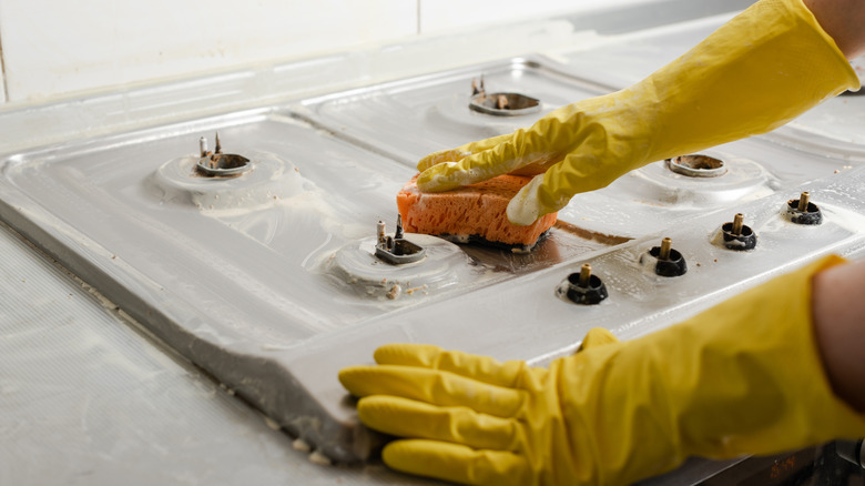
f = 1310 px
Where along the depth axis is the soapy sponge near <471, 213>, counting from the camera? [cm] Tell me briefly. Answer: Its depth is about 78.0 centimeters.
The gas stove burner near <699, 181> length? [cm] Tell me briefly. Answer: I make the gas stove burner near <699, 181> about 10.5 centimeters.
